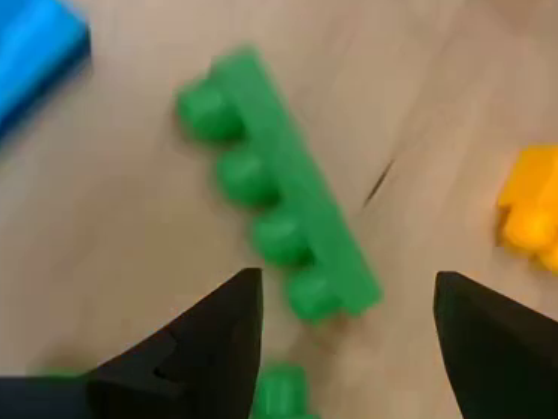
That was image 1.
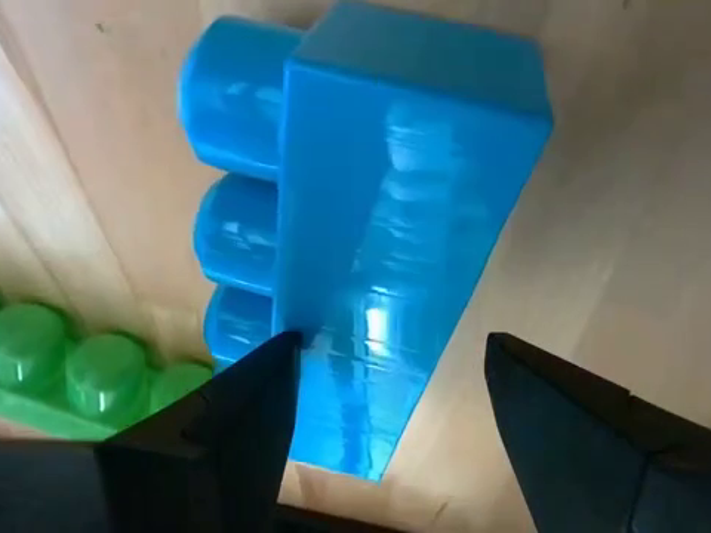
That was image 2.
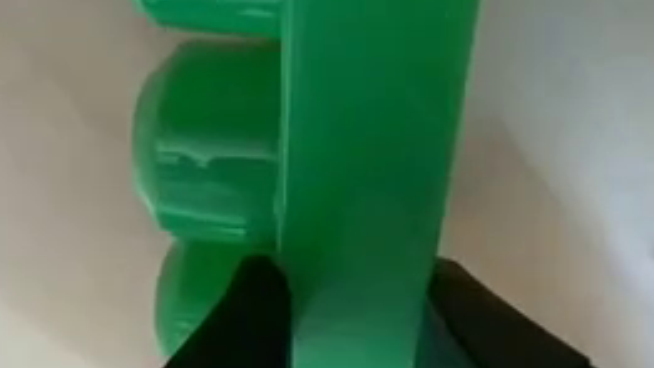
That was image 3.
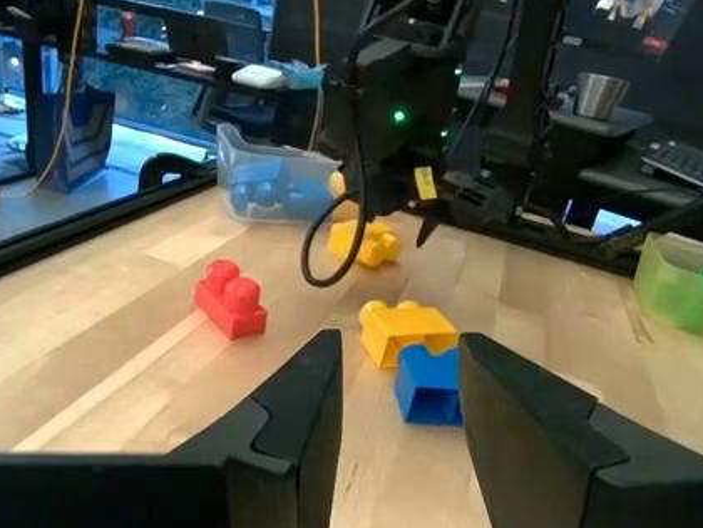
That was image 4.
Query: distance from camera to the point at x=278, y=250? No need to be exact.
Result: 58 centimetres.
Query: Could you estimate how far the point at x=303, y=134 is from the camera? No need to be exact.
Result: 248 centimetres.
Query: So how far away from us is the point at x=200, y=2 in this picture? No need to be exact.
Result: 317 centimetres.
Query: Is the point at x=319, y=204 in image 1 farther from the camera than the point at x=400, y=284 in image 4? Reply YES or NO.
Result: NO.
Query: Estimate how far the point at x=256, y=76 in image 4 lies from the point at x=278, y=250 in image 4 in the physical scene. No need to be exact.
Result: 172 centimetres.
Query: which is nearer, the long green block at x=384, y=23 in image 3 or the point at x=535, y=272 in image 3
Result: The long green block at x=384, y=23 in image 3.
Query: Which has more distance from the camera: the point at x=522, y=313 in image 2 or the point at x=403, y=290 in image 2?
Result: The point at x=522, y=313 in image 2.
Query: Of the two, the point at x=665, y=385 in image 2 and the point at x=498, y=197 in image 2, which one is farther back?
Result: The point at x=665, y=385 in image 2.
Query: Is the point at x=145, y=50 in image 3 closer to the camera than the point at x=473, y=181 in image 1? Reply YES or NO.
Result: YES.
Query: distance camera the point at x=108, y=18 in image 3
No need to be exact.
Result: 12 centimetres.
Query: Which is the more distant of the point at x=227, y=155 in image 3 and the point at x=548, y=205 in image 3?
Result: The point at x=548, y=205 in image 3.
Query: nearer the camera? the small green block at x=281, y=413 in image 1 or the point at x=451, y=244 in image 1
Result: The small green block at x=281, y=413 in image 1.
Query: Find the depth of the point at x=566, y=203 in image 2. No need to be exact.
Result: 11 centimetres.
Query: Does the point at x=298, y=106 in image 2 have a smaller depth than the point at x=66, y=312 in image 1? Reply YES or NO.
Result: YES.
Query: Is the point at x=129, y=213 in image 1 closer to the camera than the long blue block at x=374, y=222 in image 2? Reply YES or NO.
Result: NO.
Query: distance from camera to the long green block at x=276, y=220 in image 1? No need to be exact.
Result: 21 centimetres.
